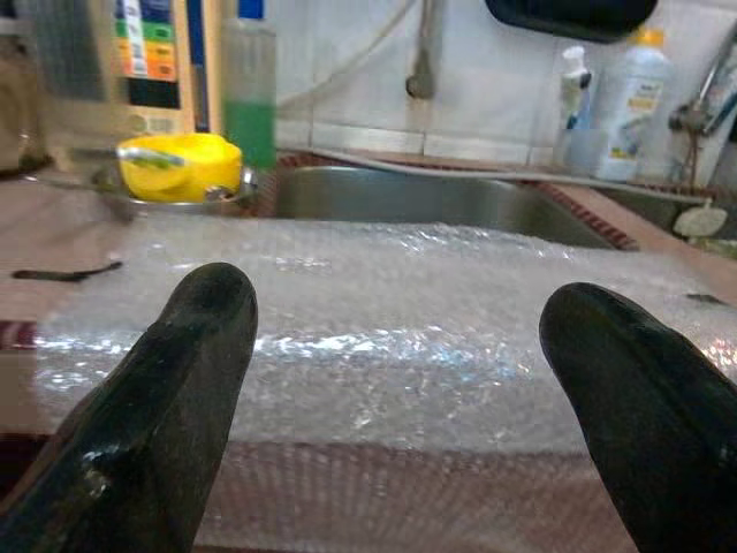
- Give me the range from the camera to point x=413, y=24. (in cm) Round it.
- 70 cm
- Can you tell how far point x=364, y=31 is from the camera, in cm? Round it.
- 70 cm
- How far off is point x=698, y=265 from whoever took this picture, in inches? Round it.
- 18 in
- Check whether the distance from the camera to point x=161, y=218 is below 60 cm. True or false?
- true
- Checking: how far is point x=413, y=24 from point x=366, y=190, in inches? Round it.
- 10 in
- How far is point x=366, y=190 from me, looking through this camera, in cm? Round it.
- 71 cm
